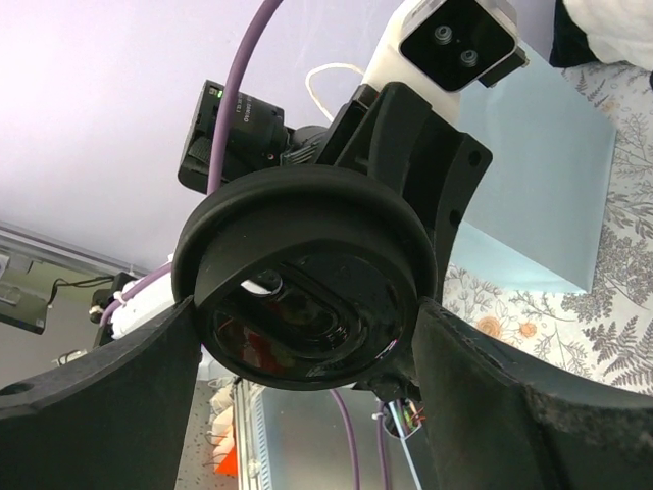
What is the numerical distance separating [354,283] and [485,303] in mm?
514

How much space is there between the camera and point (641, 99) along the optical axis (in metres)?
0.536

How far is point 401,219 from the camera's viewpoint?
13.7 centimetres

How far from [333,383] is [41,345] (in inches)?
96.59

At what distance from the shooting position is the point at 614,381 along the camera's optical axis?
447mm

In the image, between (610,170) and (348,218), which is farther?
(610,170)

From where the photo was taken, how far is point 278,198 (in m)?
0.133

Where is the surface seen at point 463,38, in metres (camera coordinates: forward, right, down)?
(0.209, 0.064, -0.097)

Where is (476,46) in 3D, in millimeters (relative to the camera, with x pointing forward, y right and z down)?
(212, 71, -94)

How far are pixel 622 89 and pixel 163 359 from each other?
0.650 metres

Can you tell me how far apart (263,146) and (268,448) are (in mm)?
786

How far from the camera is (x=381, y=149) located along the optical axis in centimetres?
19.2

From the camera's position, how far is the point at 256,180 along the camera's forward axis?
0.134 meters

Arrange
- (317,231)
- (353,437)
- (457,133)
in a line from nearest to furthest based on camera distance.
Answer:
1. (317,231)
2. (457,133)
3. (353,437)

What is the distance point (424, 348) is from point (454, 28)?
0.504ft

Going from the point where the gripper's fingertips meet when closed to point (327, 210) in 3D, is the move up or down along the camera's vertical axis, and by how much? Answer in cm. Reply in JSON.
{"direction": "up", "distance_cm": 3.0}

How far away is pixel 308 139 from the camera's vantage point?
0.285 meters

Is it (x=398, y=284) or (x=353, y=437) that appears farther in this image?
(x=353, y=437)

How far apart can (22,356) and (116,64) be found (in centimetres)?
207.5

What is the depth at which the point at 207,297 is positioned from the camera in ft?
0.422

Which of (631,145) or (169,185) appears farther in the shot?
(169,185)

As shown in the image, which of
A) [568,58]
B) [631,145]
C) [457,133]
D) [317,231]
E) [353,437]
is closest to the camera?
[317,231]

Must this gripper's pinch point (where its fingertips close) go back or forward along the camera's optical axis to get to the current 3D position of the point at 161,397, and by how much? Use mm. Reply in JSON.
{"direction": "back", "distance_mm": 45}

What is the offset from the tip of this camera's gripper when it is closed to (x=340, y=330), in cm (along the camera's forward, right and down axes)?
(0.4, 1.1, 0.9)

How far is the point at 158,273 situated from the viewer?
16.49 inches

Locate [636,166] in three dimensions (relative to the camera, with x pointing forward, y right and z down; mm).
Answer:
(512, 352, -89)

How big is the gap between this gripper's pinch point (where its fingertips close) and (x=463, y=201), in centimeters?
10.5
